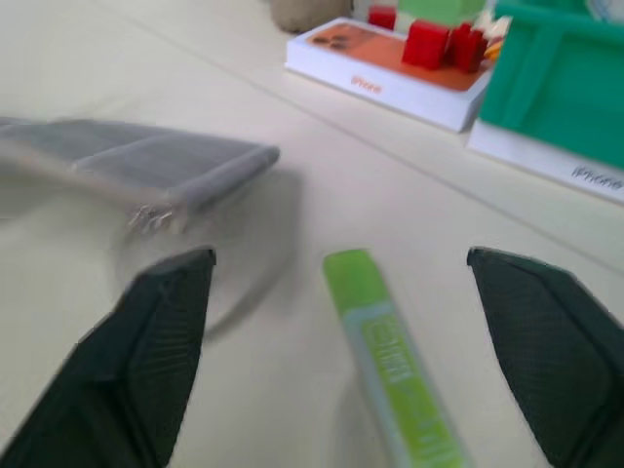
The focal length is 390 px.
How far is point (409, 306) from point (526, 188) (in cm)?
15.0

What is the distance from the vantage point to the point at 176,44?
42.8 cm

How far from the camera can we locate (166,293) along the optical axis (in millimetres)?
70

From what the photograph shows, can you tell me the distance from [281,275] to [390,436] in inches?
3.64

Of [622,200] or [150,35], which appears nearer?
[622,200]

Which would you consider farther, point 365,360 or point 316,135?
point 316,135

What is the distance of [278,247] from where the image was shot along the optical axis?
0.22 m

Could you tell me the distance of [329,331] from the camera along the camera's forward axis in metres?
0.18

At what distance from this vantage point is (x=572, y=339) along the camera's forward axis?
6.3 cm

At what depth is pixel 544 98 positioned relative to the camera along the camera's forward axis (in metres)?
0.25

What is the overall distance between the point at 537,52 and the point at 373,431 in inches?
9.42

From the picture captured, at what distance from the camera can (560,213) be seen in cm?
25.7

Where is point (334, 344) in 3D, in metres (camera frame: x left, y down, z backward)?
(-0.013, 0.052, -0.178)

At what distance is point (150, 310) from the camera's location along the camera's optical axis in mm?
65

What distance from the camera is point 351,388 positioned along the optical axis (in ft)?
0.54

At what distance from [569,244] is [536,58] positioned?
118 mm

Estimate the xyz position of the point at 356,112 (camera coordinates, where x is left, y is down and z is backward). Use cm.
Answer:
(-4.4, -10.8, -34.2)

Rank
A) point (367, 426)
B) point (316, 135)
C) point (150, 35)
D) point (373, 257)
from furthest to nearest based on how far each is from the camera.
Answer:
point (150, 35) > point (316, 135) > point (373, 257) > point (367, 426)

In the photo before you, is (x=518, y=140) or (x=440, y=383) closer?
(x=440, y=383)

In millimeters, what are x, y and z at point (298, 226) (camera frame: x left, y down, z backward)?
(5, -4, -234)

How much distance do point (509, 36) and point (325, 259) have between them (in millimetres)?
185

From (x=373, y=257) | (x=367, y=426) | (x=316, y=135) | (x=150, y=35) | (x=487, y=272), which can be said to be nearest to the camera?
(x=487, y=272)

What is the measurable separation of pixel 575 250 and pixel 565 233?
1.5cm
